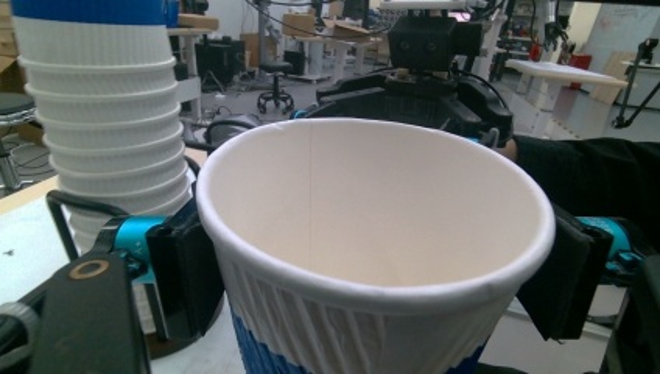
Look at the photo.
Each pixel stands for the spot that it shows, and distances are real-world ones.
direct distance the point at (587, 53)–the point at (61, 33): 528.6 cm
direct distance the point at (112, 144)–the point at (388, 186): 17.2 cm
direct distance the point at (207, 251)–the point at (75, 209): 18.0 cm
depth at the point at (231, 122): 36.6 cm
